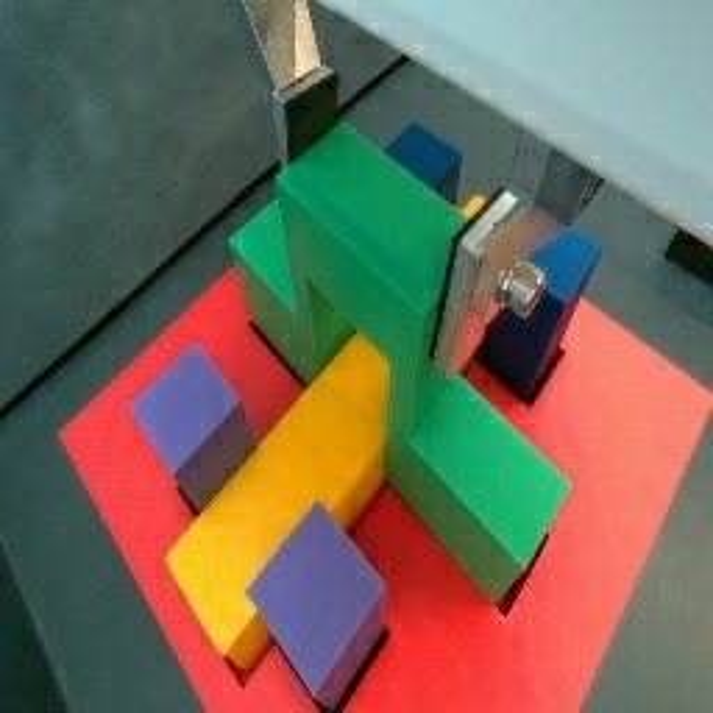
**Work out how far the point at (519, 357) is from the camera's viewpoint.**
19.8 cm

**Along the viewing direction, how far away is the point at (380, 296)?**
12.7 cm

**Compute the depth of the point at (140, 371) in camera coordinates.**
23.1 cm

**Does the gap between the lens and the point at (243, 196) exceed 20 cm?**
yes

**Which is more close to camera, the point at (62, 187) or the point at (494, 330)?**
the point at (494, 330)

